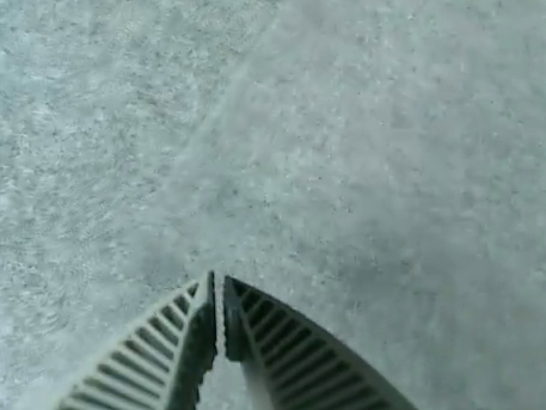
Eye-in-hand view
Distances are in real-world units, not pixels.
distance from the spot at (x=139, y=46) to the spot at (x=141, y=144) is roughly 4.9 cm
The camera sees the spot at (x=139, y=46) at a depth of 25.7 cm.
The z-distance from the camera to the spot at (x=126, y=222) is 24.3 cm.
The 3D distance between the spot at (x=55, y=281) and the spot at (x=517, y=372) comes to 20.9 cm.
